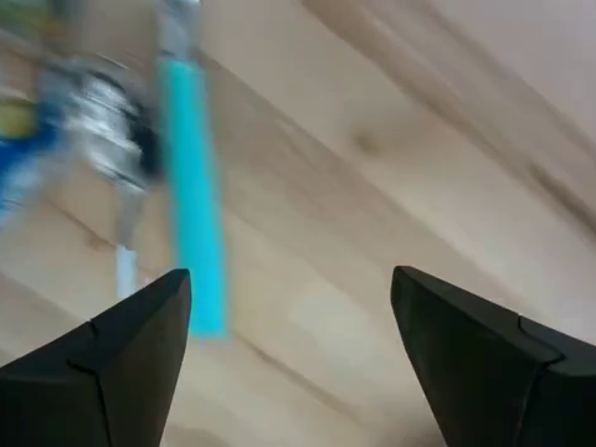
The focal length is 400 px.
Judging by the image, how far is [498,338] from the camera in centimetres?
7.0

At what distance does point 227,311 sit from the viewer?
0.603 feet

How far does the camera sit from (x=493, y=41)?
141mm

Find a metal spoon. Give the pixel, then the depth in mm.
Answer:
(116, 137), 138 mm

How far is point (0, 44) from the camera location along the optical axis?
0.333 feet

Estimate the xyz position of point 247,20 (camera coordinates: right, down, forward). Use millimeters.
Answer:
(-17, -70, 137)

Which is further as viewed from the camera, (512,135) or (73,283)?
(73,283)

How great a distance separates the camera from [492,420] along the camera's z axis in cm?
7.2

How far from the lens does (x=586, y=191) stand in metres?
0.16

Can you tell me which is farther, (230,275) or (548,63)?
(230,275)

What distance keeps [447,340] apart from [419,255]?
91mm

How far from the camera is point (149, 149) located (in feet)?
0.49

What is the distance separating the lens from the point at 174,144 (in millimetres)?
144

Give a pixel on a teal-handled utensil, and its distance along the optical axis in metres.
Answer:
(193, 224), 0.157 metres

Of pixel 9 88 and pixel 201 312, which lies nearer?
pixel 9 88

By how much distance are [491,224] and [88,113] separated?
0.15m

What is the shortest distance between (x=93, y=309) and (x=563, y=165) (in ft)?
0.68

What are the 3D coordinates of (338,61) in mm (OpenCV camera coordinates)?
(14, -57, 143)

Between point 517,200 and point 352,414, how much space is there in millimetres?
128
